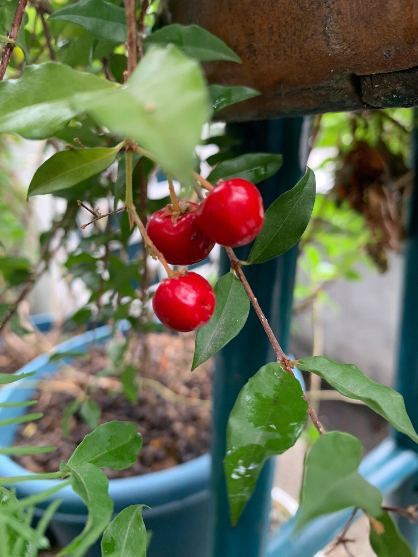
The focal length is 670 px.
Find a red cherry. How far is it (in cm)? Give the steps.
Location: (232, 212)
Opposite edges: (208, 236), (256, 188)
Size in the image = √((256 − 208)² + (236 − 188)²) = 68 px
Actual size ≈ 1.9 cm
Depth = focal length × actual size / size in the image = 670 × 1.9 / 68 = 18.7 cm
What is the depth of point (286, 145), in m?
0.30
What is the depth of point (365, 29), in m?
0.19
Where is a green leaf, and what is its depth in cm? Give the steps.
Location: (260, 430)
Opposite edges: (231, 521), (285, 371)
Size in the image = √((285 − 231)² + (521 − 371)²) = 159 px
Actual size ≈ 4.5 cm
Depth = focal length × actual size / size in the image = 670 × 4.5 / 159 = 19.0 cm
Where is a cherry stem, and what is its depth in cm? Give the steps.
Location: (270, 332)
Opposite edges: (226, 247), (322, 434)
Size in the image = √((322 − 226)² + (434 − 247)²) = 210 px
Actual size ≈ 6.4 cm
Depth = focal length × actual size / size in the image = 670 × 6.4 / 210 = 20.4 cm
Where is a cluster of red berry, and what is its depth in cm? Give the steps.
Location: (197, 243)
Opposite edges: (162, 322), (237, 178)
Size in the image = √((237 − 162)² + (322 − 178)²) = 162 px
Actual size ≈ 4.8 cm
Depth = focal length × actual size / size in the image = 670 × 4.8 / 162 = 19.9 cm
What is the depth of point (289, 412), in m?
0.19
